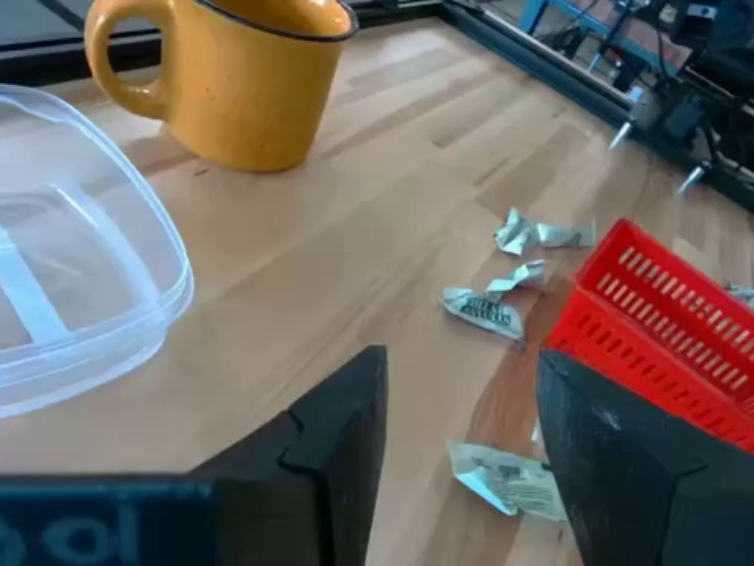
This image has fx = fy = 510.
Question: How distant is the bright red low-walled plastic basket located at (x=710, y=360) from the gripper fingertips, in meters?
Answer: 0.308 meters.

